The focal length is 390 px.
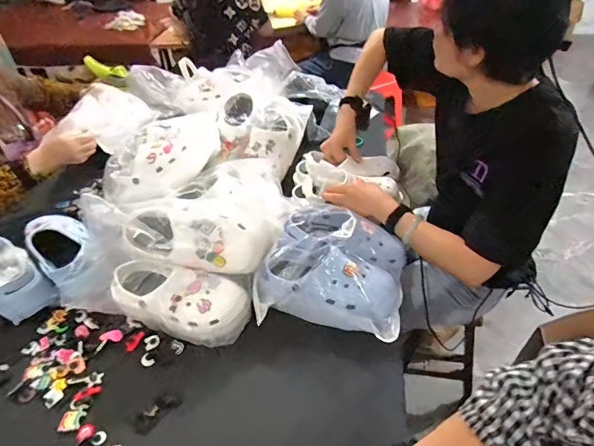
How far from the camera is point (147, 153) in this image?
0.91 m

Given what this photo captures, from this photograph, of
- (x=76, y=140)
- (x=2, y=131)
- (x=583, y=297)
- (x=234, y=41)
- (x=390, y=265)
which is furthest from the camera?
(x=234, y=41)

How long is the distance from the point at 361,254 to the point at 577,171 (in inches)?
75.70

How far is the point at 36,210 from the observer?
100.6 centimetres

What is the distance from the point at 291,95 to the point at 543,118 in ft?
2.28

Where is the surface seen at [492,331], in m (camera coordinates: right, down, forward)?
(0.773, 0.426, 1.477)

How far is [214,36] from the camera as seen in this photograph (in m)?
2.04

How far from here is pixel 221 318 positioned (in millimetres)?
691

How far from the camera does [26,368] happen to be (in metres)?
0.70

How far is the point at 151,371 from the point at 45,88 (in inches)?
42.44

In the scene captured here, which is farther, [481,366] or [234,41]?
[234,41]

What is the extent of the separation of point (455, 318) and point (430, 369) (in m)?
0.36

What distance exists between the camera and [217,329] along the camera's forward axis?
2.275 feet

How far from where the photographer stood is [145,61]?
8.359ft

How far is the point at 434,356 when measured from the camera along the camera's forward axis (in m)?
1.24

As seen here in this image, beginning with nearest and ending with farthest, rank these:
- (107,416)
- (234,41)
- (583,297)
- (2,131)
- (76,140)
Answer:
(107,416), (76,140), (2,131), (583,297), (234,41)

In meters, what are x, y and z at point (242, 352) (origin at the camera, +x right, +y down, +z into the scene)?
(-0.095, 0.229, 0.696)

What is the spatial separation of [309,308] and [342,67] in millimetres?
1721

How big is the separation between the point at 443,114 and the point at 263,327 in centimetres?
62.1

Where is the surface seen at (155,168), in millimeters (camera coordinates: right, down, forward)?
(-314, -121, 894)

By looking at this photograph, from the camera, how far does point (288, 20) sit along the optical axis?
2.39m

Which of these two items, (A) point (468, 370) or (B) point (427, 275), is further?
(A) point (468, 370)
